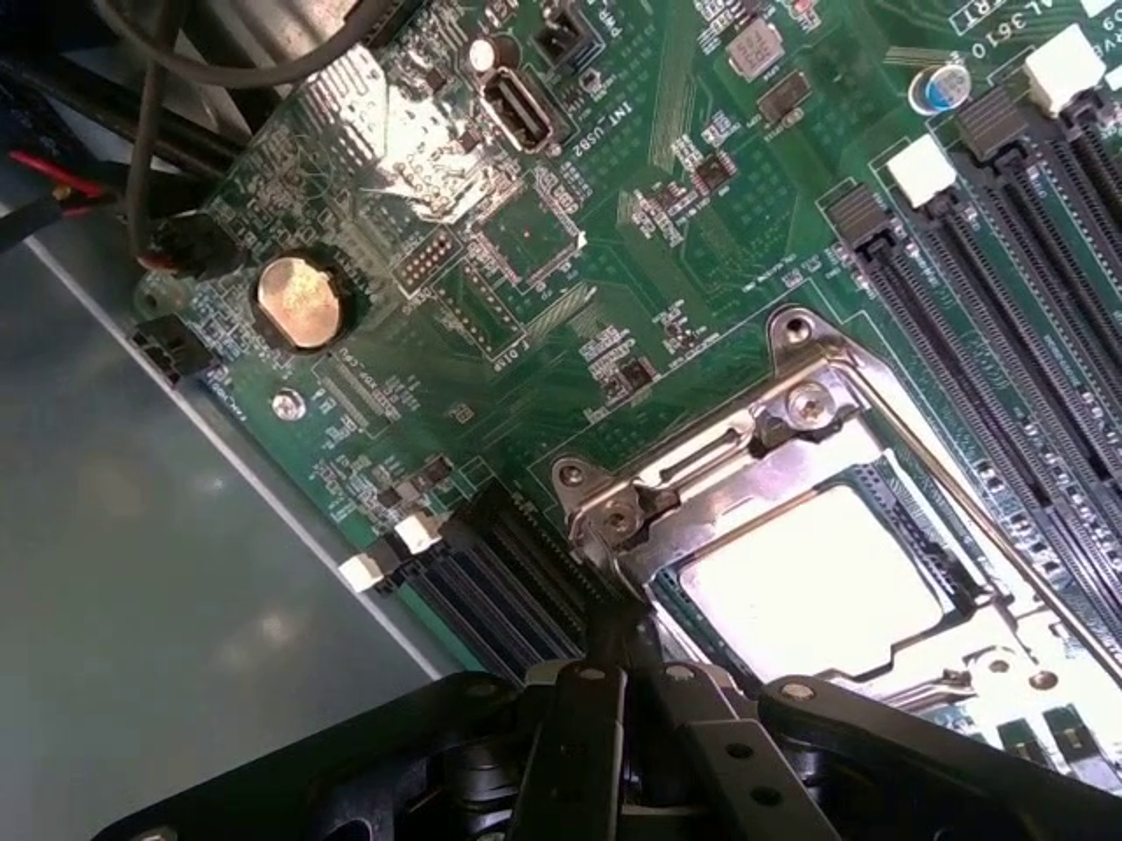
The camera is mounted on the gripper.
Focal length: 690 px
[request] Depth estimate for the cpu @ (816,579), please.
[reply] The cpu @ (816,579) sits about 14.0 centimeters away.
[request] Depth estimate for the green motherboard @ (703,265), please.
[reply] The green motherboard @ (703,265) sits about 12.9 centimeters away.
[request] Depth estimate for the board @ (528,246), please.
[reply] The board @ (528,246) sits about 13.5 centimeters away.
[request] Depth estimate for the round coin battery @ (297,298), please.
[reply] The round coin battery @ (297,298) sits about 14.6 centimeters away.
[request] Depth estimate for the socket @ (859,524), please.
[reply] The socket @ (859,524) sits about 13.4 centimeters away.
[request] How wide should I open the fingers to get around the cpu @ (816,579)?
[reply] I'd estimate 4.1 centimeters.
